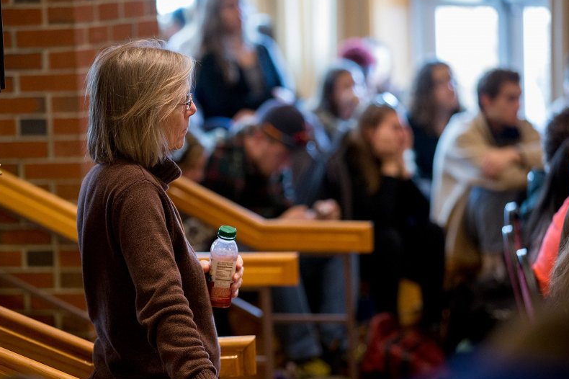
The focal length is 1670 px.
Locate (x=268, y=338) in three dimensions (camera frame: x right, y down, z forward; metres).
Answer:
(-0.06, 0.53, 5.99)

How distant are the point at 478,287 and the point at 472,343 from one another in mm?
399

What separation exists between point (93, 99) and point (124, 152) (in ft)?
0.49

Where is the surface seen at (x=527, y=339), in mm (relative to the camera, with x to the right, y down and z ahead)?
(197, 122, 1351)

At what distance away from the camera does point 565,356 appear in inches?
52.3

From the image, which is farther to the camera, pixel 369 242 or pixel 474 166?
pixel 474 166

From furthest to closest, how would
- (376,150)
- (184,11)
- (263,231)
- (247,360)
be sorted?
(184,11), (376,150), (263,231), (247,360)

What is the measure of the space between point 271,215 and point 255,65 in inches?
93.0

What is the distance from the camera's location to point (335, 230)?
22.4ft

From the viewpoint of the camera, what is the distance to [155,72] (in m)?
3.44

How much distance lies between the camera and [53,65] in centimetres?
563

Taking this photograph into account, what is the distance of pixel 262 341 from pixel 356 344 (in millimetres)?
765

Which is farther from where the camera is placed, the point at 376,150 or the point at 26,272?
the point at 376,150

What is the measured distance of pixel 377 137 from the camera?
27.5 ft

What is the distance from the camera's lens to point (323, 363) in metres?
7.59

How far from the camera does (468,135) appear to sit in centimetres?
888

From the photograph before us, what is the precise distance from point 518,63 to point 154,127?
1153cm

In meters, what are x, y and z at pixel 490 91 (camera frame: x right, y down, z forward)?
(1.09, -0.51, 8.78)

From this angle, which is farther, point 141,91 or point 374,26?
point 374,26

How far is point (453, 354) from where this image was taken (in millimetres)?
7970

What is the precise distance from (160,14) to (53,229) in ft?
31.1

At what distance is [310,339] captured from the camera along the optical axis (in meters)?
7.57

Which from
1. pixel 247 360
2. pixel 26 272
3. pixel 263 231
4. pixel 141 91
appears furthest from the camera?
pixel 263 231
